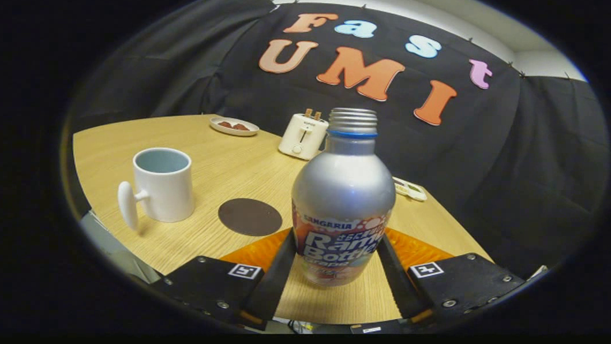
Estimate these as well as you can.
Query: Roughly how much farther back than the uncapped silver metal bottle located at [342, 198] is the pale wood-grain table located at [228, 163]?
(a) 65 centimeters (b) 31 centimeters
Result: b
Query: What's farther from the viewpoint: the surface at [460, 160] or the surface at [295, 277]?
(a) the surface at [295, 277] (b) the surface at [460, 160]
Result: b
Query: Estimate the distance between the camera and the surface at [280, 267].
(a) 18 centimeters (b) 32 centimeters (c) 10 centimeters (d) 56 centimeters
Result: c
Query: Which of the surface at [293, 68] and the surface at [445, 165] is at the greater distance from the camera?
(a) the surface at [293, 68] (b) the surface at [445, 165]
Result: a
Query: Can you tell how far the surface at [344, 100] is from the camera?
(a) 79 centimeters (b) 40 centimeters (c) 154 centimeters (d) 20 centimeters
Result: a
Query: How far away from the viewer does the surface at [430, 193] sit?
(a) 76 centimeters (b) 19 centimeters (c) 38 centimeters
Result: a
